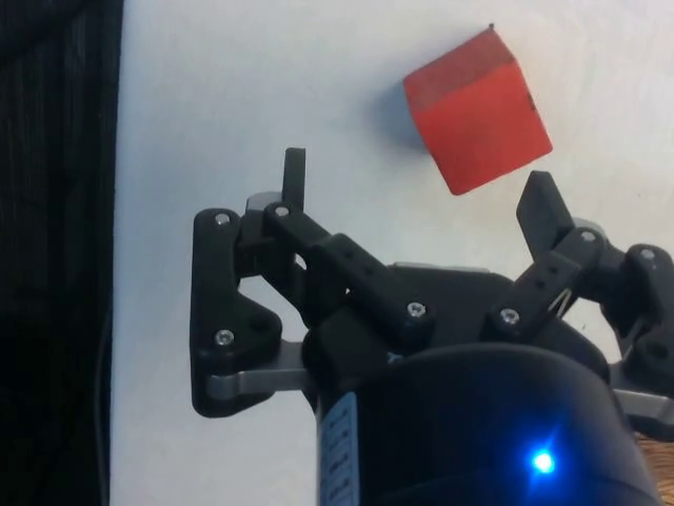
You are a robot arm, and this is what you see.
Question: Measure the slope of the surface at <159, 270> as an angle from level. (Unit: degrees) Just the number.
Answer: 0

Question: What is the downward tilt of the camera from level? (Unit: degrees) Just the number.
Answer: 57

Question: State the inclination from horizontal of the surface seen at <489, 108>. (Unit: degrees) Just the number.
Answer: 1

